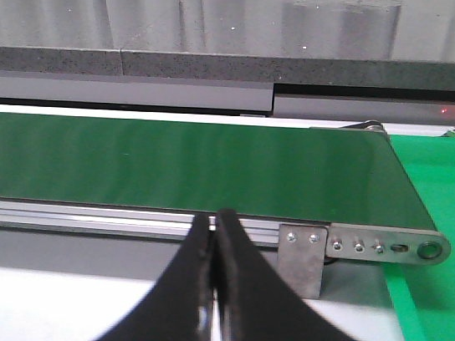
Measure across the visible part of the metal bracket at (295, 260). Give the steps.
Real size ≈ 3.3 cm
Edge pixels: (277, 259), (323, 263)
Size in the image = √((323 − 277)² + (263 − 259)²) = 46 px
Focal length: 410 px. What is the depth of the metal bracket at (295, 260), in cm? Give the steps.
Depth = focal length × real size / size in the image = 410 × 3.3 / 46 = 29.4 cm
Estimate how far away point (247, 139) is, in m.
0.409
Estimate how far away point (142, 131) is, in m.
0.423
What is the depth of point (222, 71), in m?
0.593
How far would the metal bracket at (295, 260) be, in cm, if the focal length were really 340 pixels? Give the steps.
Depth = focal length × real size / size in the image = 340 × 3.3 / 46 = 24.4 cm
